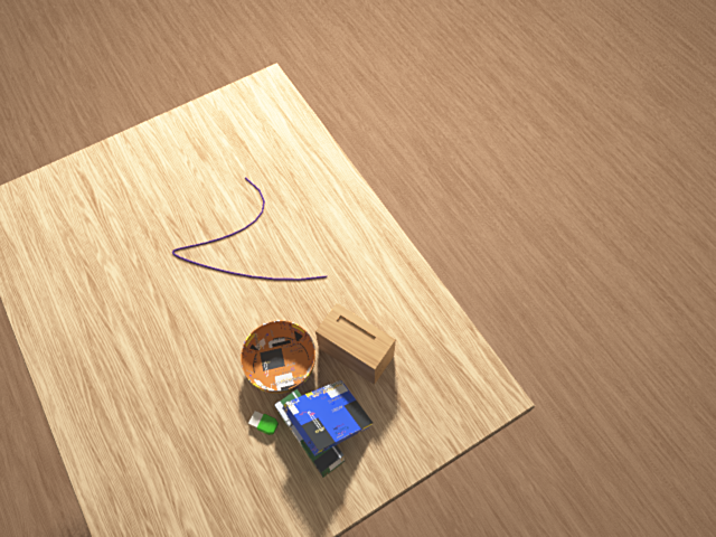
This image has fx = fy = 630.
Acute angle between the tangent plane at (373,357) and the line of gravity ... 89°
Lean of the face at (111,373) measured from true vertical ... 90°
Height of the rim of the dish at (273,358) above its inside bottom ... 3.9 cm
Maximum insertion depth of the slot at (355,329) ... 0.4 cm
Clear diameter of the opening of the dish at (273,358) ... 10.4 cm
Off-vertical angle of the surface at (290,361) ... 90°
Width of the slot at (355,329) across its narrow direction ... 1.2 cm
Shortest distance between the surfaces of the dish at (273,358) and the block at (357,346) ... 0.6 cm
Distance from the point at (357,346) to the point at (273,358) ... 14.1 cm
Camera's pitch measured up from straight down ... 28°
